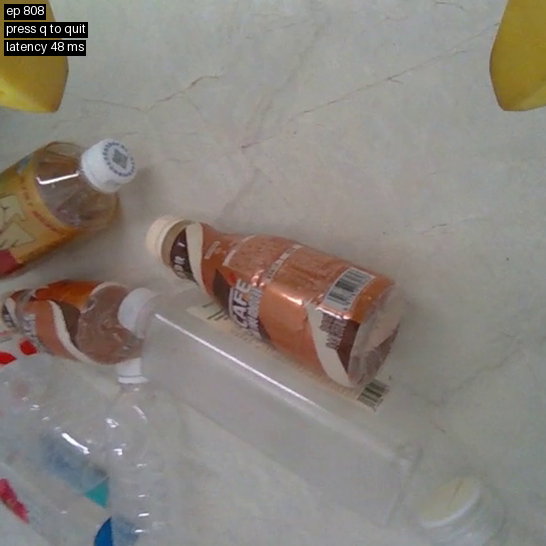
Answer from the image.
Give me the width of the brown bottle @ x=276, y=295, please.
0.052 metres
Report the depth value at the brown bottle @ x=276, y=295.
0.232 metres
